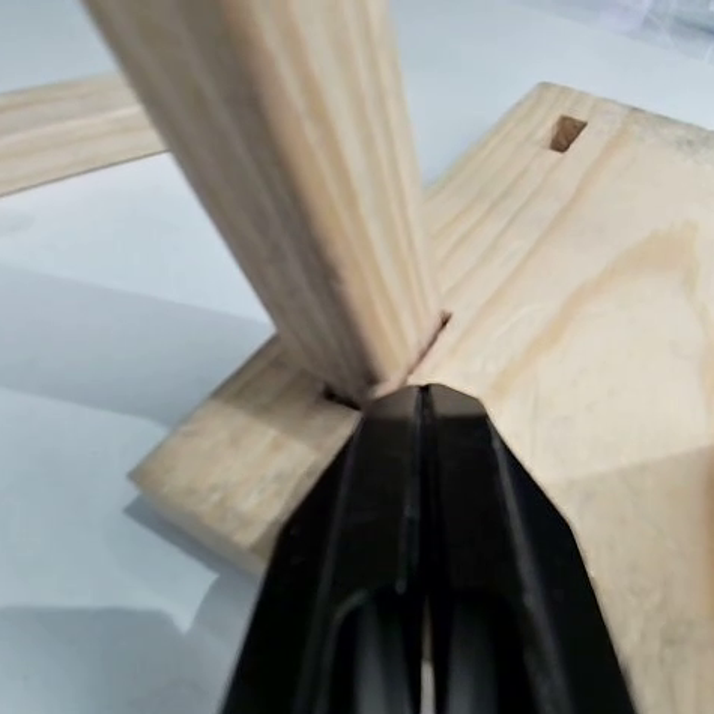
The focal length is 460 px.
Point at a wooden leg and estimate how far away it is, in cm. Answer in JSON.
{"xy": [275, 98], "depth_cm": 5.5}
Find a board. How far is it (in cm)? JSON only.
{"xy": [644, 319], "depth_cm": 12.1}
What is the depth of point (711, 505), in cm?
9.3
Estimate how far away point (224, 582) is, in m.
0.10
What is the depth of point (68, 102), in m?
0.18
